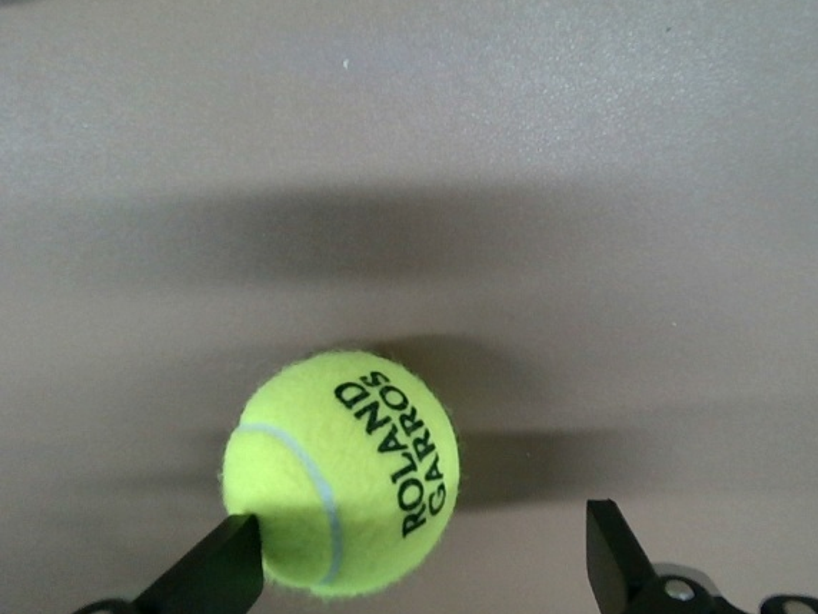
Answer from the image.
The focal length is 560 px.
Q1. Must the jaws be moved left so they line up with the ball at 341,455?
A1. Yep

